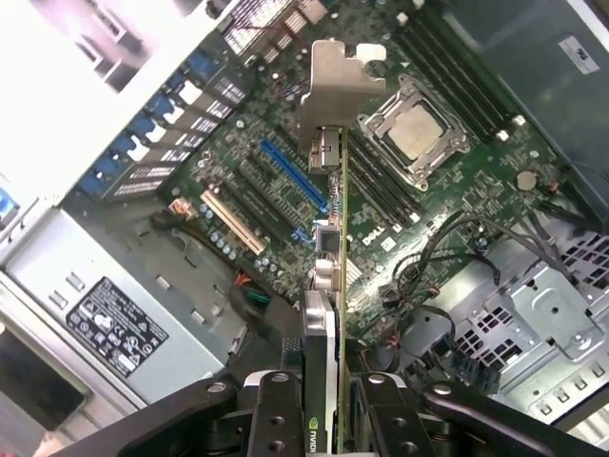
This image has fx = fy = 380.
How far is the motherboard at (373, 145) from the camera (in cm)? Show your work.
Actual size ≈ 30.8 cm
Opposite edges: (250, 267), (469, 52)
Size in the image = √((469 - 250)² + (267 - 52)²) = 307 px
Depth = focal length · actual size / size in the image = 380 · 30.8 / 307 = 38.1 cm
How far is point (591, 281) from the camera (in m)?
0.338
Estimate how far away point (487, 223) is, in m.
0.358
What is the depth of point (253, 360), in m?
0.287
